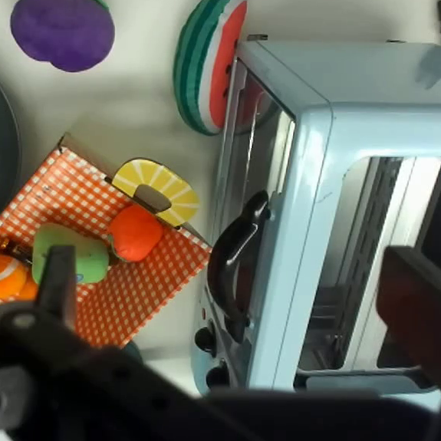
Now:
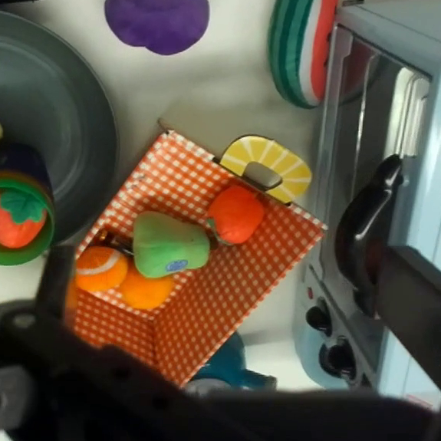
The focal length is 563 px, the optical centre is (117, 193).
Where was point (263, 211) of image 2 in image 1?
[161, 231]
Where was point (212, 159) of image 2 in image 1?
[104, 178]
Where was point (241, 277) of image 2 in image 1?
[135, 294]
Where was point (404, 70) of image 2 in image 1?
[283, 109]
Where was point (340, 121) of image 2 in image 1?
[235, 151]
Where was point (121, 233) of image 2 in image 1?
[24, 242]
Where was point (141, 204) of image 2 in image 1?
[45, 215]
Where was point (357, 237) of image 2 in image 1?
[227, 265]
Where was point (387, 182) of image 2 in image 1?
[256, 215]
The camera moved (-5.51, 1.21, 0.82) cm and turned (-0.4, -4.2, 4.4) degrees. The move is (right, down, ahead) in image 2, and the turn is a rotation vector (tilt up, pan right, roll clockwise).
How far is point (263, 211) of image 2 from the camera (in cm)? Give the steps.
In image 1: (161, 231)
Lens distortion: small
Corrected for the turn = (161, 231) rotated by (0.4, 4.2, -4.4) degrees = (205, 222)
Disparity in x = 205 - 263 = -58 px
Pixels from centre = 205 - 117 = 88 px
Depth = (focal length * move right - pixels from centre * move ahead) / disparity = (563 * (-5.51) - 88 * 0.82) / (-58) = (-3102.13 - 72.16) / (-58) = -3174.29 / (-58) = 54.7 cm
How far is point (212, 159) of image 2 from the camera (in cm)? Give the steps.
In image 1: (104, 178)
Lens distortion: small
Corrected for the turn = (104, 178) rotated by (0.4, 4.2, -4.4) degrees = (144, 174)
Disparity in x = 144 - 212 = -68 px
Pixels from centre = 144 - 117 = 27 px
Depth = (focal length * move right - pixels from centre * move ahead) / disparity = (563 * (-5.51) - 27 * 0.82) / (-68) = (-3102.13 - 22.14) / (-68) = -3124.27 / (-68) = 45.9 cm
